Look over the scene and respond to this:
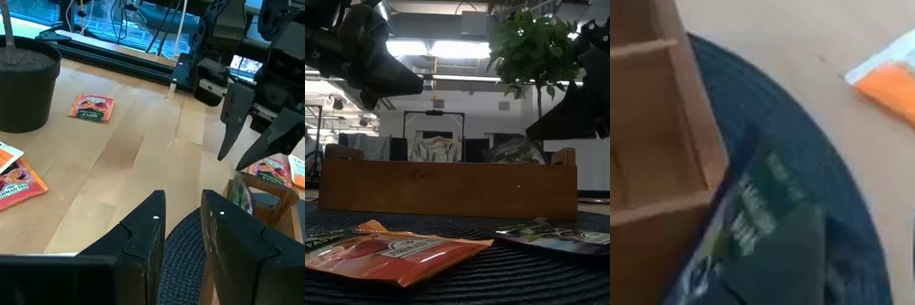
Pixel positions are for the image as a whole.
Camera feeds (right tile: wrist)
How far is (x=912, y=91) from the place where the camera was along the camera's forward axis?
266 mm

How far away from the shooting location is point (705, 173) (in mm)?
175

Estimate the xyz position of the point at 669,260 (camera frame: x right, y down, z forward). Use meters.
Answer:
(-0.025, 0.030, 0.175)

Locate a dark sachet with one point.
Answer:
(749,237)

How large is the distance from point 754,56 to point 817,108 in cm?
5.0

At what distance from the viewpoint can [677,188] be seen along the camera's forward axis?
0.226 m

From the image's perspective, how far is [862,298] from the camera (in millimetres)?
196

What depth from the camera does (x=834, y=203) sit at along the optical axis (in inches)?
8.88

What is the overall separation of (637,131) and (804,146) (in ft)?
0.213

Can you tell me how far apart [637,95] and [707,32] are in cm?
9.6

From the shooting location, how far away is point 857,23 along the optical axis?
0.314m

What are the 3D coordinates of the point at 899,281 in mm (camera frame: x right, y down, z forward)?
(46, 43, 204)

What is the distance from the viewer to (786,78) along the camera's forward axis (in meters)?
0.284

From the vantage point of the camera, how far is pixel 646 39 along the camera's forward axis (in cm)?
28.8
